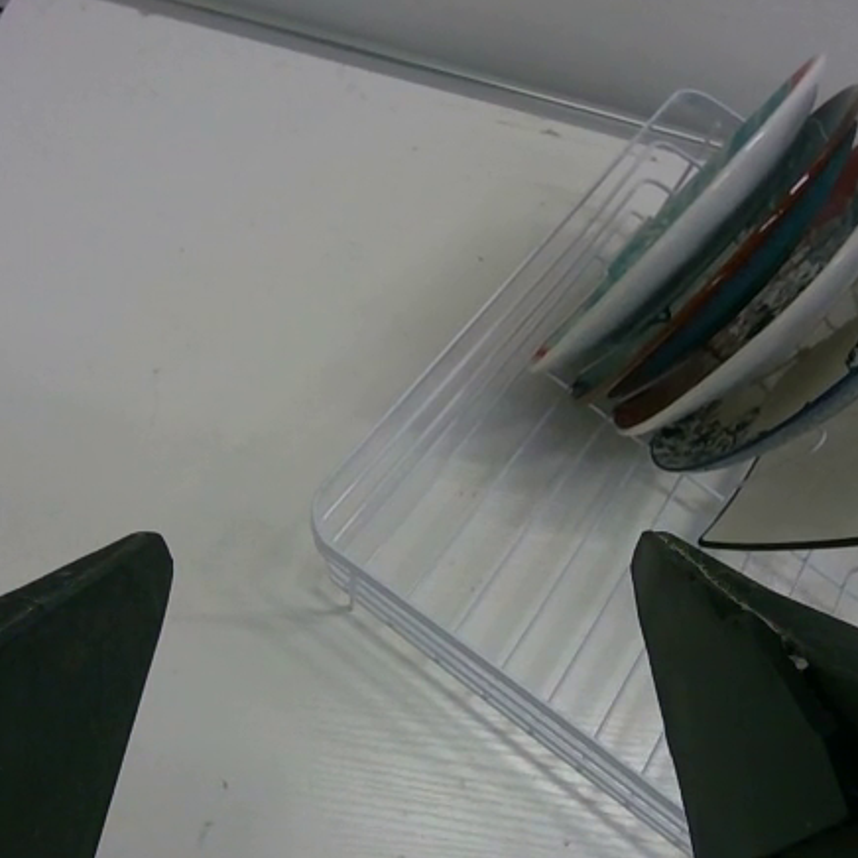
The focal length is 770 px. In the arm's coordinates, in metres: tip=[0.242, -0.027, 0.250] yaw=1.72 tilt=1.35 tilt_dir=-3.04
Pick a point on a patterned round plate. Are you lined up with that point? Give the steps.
Patterned round plate: at (835, 252)
Going straight down, the gripper lands at: (307, 727)
Error right in the image ≈ 0.198 m
Error up in the image ≈ 0.173 m
Image right, in the arm's axes = (cos(yaw), sin(yaw)) = (cos(1.72), sin(1.72)) = (-0.149, 0.989)
Image up, in the arm's axes = (-sin(yaw), cos(yaw)) = (-0.989, -0.149)
Move = error right × image right + error up × image up = 0.198 × (-0.149, 0.989) + 0.173 × (-0.989, -0.149) = (-0.201, 0.170) m
New position = tip + move = (0.242, -0.027) + (-0.201, 0.170) = (0.041, 0.143) m
Distance to move = √((-0.201)² + 0.170²) = 0.263 m
Lined up (within 0.02 m)? 0.263 ≥ 0.02, so no
